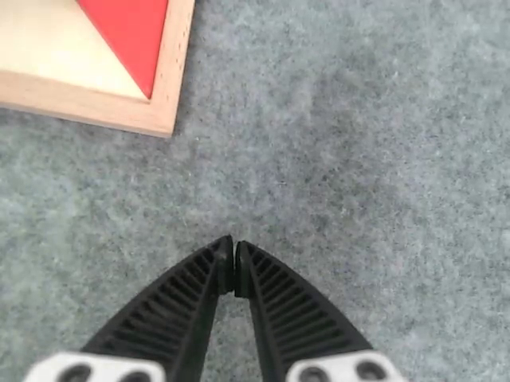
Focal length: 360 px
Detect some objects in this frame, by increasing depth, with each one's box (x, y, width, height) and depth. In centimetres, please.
1. wooden puzzle tray: [0, 0, 194, 136], 12.5 cm
2. red triangle puzzle piece: [78, 0, 90, 99], 12.8 cm

